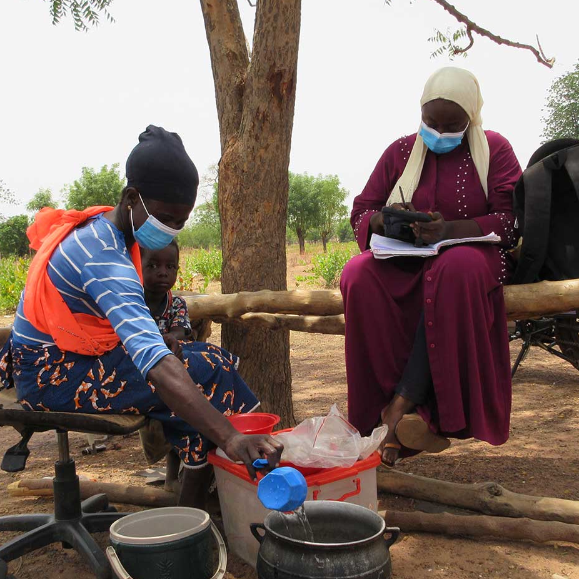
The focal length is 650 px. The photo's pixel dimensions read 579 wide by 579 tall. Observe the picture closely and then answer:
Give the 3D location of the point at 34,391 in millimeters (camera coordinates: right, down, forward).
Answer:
(-1018, 405, 2546)

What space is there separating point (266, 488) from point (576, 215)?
208 cm

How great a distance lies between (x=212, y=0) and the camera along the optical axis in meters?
4.15

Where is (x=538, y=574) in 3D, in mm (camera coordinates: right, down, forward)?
(942, 1081, 2477)

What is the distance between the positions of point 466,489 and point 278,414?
1.45 m

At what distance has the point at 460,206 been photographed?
10.7 feet

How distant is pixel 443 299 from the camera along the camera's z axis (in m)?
2.88

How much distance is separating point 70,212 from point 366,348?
1474 mm

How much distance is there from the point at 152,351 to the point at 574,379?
480 cm

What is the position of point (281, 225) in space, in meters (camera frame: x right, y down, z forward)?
(-0.05, -0.41, 4.12)

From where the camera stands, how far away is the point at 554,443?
4082mm

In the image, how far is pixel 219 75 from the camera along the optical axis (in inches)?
164

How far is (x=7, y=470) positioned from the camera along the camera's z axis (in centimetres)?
244

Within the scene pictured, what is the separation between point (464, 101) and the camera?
3.09 m

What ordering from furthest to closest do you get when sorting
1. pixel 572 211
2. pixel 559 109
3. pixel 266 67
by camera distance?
pixel 559 109 → pixel 266 67 → pixel 572 211

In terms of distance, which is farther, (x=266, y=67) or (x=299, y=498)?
(x=266, y=67)

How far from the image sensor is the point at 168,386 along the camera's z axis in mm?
2059

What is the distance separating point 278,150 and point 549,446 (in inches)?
97.2

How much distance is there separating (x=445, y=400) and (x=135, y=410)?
134 cm

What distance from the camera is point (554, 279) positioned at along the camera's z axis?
3.21 meters

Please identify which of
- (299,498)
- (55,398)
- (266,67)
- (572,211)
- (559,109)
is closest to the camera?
(299,498)

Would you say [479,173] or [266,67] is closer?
[479,173]

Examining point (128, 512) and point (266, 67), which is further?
point (266, 67)
